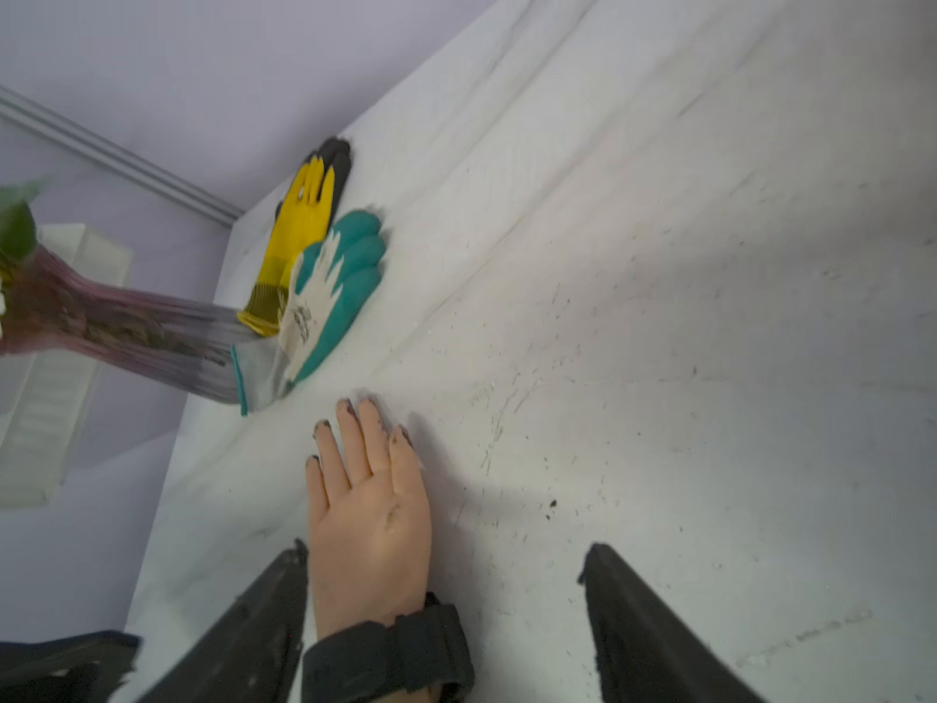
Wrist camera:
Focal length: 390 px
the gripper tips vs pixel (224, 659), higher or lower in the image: Higher.
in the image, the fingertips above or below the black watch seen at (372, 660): Above.
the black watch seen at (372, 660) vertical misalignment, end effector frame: 11 centimetres down.
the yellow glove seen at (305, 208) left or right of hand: Left.
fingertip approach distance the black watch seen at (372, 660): 4 centimetres.
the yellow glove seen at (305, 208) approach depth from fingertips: 41 centimetres.
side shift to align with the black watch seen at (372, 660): 3 centimetres left.
